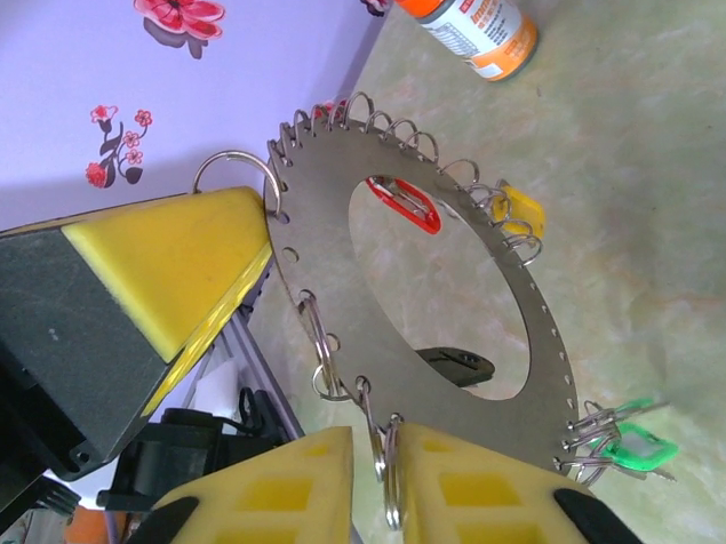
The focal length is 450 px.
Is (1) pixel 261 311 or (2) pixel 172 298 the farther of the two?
(1) pixel 261 311

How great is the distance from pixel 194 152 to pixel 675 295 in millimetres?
575

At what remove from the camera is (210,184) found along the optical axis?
0.630 metres

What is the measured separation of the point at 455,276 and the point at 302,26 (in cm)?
46.2

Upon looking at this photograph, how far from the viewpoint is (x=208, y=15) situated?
21.88 inches

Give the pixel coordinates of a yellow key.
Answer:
(521, 212)

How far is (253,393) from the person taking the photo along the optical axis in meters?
0.529

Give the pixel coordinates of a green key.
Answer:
(632, 452)

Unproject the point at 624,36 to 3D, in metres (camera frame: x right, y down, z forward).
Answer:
(0.169, -0.152, 0.282)

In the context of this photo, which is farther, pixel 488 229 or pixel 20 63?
pixel 20 63

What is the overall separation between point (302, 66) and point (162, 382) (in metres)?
0.617

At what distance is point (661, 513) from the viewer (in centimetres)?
19.6

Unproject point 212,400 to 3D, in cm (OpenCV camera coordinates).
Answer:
(-19.4, 16.5, 57.1)

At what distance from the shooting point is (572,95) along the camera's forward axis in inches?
11.86

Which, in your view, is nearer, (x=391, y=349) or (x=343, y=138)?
(x=391, y=349)

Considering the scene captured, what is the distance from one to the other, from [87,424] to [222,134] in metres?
0.575

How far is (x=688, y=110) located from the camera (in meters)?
0.237

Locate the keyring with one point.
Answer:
(324, 168)

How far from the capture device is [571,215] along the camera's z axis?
0.903 ft

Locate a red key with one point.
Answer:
[404,202]

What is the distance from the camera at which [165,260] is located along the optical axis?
95mm
